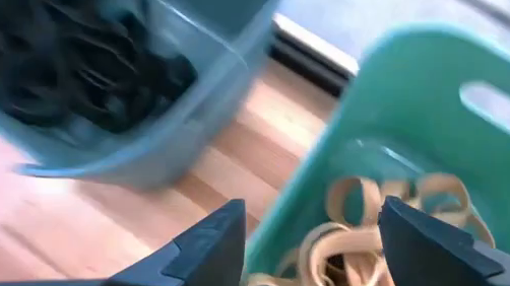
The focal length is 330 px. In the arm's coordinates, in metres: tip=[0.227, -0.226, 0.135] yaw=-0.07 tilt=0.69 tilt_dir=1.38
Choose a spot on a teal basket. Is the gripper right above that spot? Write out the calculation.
Teal basket: pixel (406, 131)
Where the gripper would land: (282, 241)
Gap right in the image ~ 0.094 m
Gap up in the image ~ 0.082 m
Image right, in the arm's axes = (cos(yaw), sin(yaw)) = (cos(-0.07), sin(-0.07)) = (0.998, -0.070)
Image up, in the arm's axes = (-sin(yaw), cos(yaw)) = (0.070, 0.998)
Move = gap right * image right + gap up * image up = 0.094 * (0.998, -0.070) + 0.082 * (0.070, 0.998) = (0.100, 0.075) m
New position = tip + move = (0.227, -0.226) + (0.100, 0.075) = (0.327, -0.151) m
Distance to move = sqrt(0.100**2 + 0.075**2) = 0.125 m
Lined up (within 0.02 m)? 0.125 >= 0.02, so no
